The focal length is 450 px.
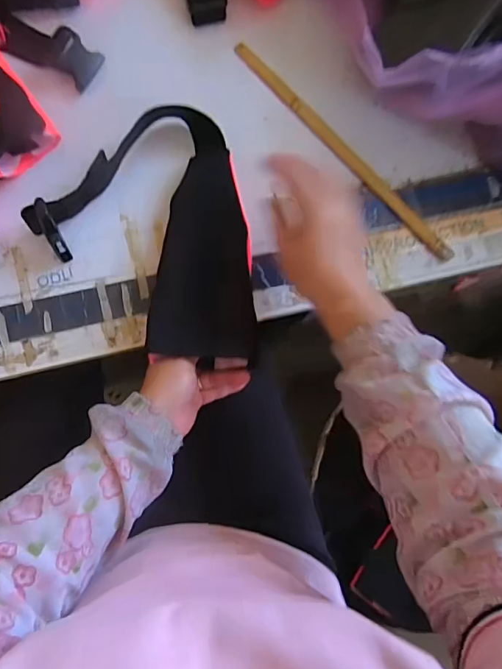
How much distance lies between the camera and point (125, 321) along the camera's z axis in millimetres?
461

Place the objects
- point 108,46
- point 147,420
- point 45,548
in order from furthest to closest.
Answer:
point 108,46 > point 147,420 > point 45,548

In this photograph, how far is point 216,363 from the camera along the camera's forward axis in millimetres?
463

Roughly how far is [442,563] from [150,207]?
416 mm

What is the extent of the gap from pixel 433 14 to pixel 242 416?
1.514ft

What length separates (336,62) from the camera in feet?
1.762

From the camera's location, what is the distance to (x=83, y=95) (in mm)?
504

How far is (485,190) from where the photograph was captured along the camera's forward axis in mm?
561

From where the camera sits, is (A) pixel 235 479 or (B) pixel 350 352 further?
(A) pixel 235 479

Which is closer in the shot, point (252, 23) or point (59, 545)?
point (59, 545)

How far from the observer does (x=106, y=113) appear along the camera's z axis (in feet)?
1.684

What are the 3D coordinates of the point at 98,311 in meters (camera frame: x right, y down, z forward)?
(-0.166, -0.021, 0.456)

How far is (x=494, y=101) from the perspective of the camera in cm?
46.6

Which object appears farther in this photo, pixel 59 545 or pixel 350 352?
pixel 350 352

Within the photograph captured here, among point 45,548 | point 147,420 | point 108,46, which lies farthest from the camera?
point 108,46

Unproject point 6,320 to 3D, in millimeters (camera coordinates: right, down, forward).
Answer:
(-258, -12, 434)

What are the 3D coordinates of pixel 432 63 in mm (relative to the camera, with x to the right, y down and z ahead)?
(152, -233, 441)

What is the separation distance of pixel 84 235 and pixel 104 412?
0.205 metres

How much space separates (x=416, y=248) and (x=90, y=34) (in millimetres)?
437

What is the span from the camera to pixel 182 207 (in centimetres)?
47.4

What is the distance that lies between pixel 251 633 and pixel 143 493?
157 millimetres

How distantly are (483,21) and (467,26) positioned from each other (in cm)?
1.5

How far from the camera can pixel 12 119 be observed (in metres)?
0.429
